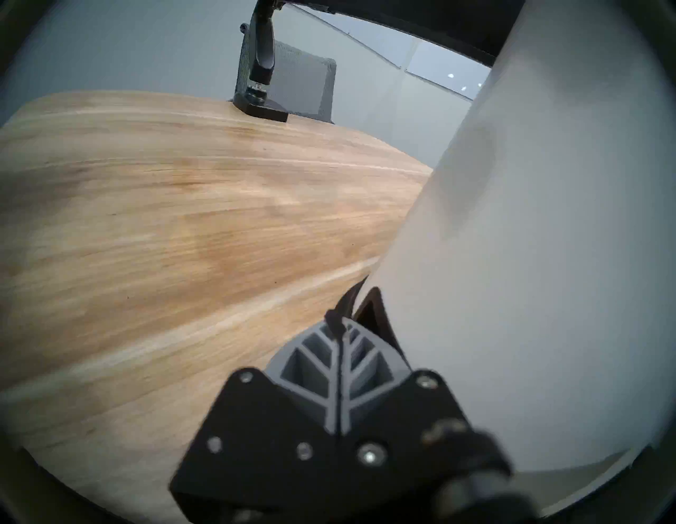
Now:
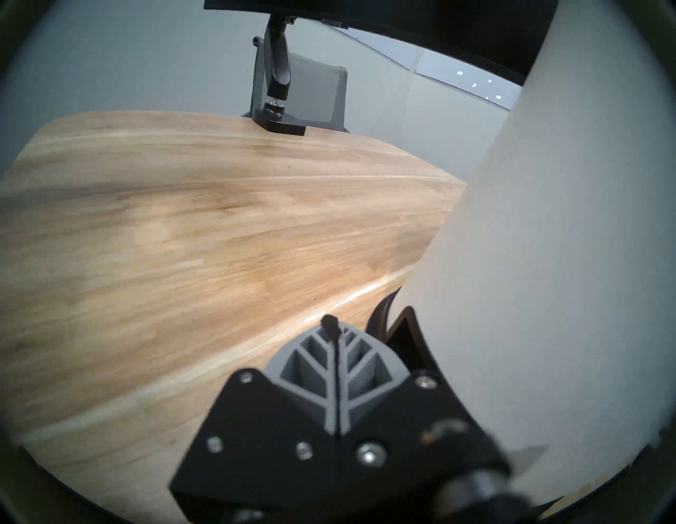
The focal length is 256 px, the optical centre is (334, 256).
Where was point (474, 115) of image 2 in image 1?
[463, 116]
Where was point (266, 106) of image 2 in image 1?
[248, 90]
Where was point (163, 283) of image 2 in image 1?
[104, 257]
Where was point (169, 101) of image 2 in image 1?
[154, 88]
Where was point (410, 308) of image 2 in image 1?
[377, 288]
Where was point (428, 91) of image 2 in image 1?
[418, 91]
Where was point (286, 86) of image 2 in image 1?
[270, 70]
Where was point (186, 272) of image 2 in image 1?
[131, 247]
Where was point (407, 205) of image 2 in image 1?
[390, 195]
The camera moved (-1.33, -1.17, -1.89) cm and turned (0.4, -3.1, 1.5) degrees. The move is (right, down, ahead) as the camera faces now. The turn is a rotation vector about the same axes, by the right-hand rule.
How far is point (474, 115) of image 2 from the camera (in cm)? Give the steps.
Match in image 1: (463, 116)
Lens distortion: too large to triangulate
Estimated depth ≈ 216.8 cm
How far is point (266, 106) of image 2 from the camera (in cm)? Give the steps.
Match in image 1: (248, 90)
Lens distortion: too large to triangulate
Estimated depth ≈ 53.2 cm
